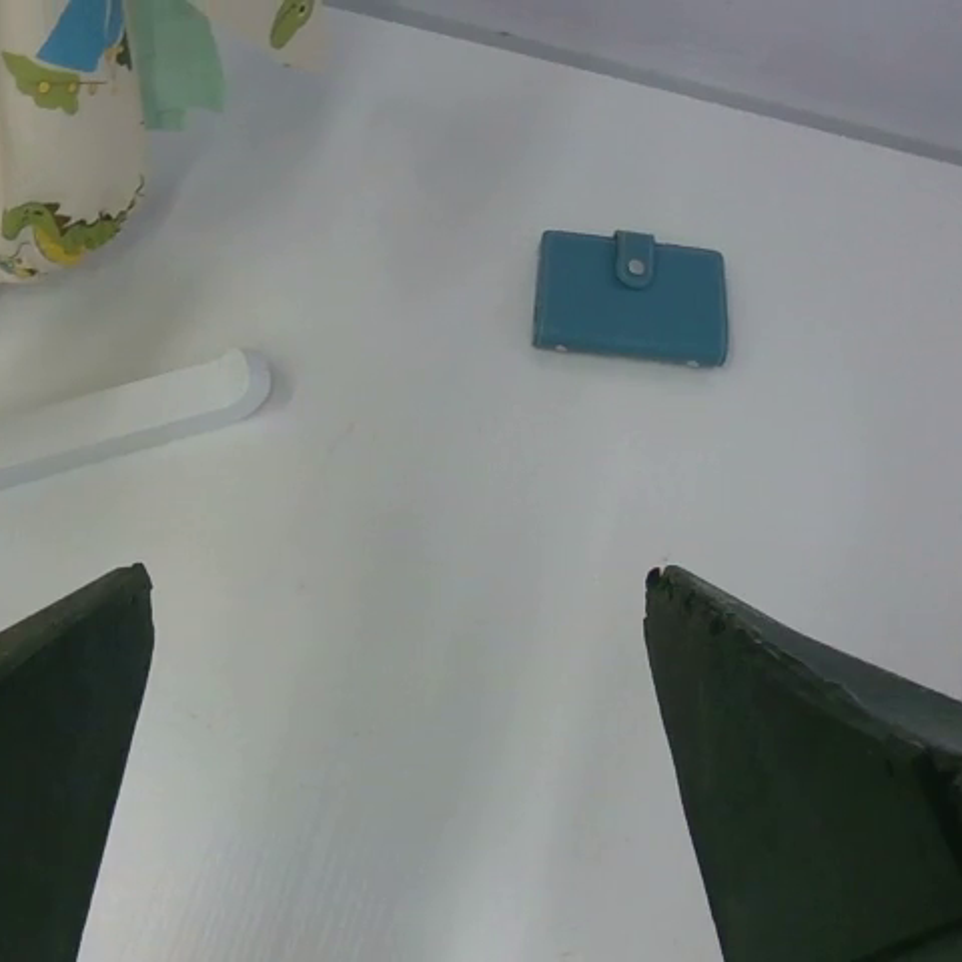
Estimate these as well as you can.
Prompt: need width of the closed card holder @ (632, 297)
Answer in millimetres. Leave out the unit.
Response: 105

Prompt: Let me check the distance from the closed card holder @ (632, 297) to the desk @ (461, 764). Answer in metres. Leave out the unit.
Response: 0.264

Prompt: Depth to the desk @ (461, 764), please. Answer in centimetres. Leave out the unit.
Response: 39.4

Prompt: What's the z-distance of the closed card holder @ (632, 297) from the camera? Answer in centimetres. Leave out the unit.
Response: 47.7

